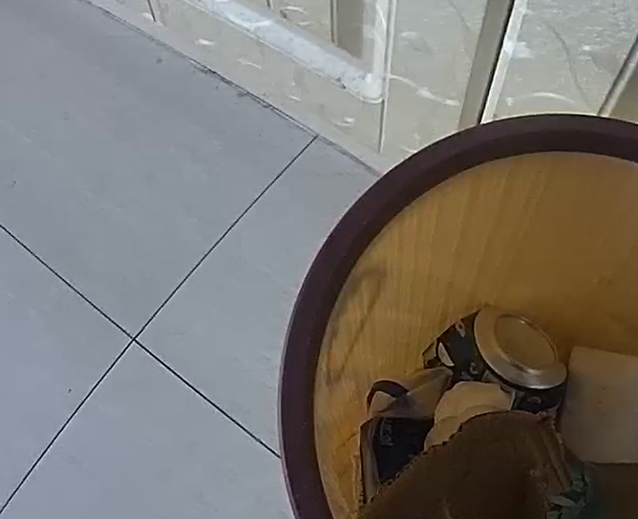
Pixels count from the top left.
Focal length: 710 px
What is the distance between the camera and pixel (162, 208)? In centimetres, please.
57.5
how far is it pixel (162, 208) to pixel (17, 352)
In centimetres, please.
16.4
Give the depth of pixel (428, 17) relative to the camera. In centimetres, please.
35.4
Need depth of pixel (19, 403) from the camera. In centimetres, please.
51.7
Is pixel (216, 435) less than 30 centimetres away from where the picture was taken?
nope
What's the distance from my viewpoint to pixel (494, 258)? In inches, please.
15.0
